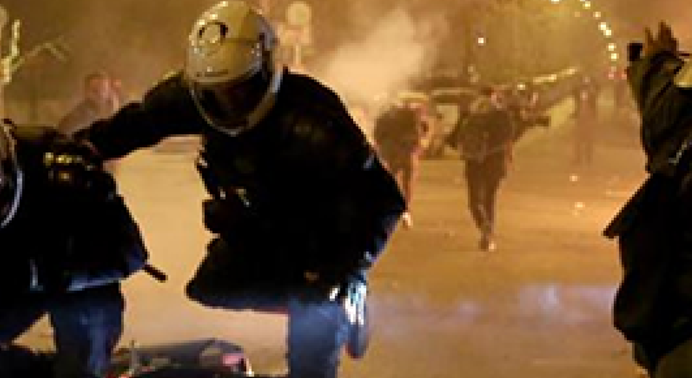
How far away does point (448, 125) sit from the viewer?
32.9 metres

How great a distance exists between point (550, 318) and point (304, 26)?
15602 mm

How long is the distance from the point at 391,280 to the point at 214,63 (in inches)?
304

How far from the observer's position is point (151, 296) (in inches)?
439

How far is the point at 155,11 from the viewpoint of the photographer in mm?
41760

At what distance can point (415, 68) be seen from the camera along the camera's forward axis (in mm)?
40799

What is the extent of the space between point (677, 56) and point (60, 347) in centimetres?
208

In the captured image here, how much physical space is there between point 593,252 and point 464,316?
15.1 feet

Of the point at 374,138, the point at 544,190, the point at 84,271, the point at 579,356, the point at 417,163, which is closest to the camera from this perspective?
the point at 84,271

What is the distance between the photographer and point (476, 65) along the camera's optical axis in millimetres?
45941

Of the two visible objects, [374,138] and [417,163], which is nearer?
[374,138]

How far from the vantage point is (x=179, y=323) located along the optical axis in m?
9.82

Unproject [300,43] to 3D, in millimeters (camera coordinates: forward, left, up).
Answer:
(25814, 796, 2495)

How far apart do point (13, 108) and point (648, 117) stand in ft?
141

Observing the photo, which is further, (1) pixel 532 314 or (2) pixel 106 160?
(1) pixel 532 314

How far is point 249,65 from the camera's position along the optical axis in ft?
16.0

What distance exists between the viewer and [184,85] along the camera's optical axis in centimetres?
518

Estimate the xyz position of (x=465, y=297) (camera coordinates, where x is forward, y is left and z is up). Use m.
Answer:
(11.52, -0.92, -0.84)

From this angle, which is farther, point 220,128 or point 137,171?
point 137,171

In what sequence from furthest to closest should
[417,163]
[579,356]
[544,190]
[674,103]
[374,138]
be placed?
[417,163] → [544,190] → [374,138] → [579,356] → [674,103]

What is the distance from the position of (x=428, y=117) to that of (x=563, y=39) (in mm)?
47468

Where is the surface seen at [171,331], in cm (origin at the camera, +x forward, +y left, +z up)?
(943, 112, -91)

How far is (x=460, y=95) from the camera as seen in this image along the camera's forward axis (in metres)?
32.6
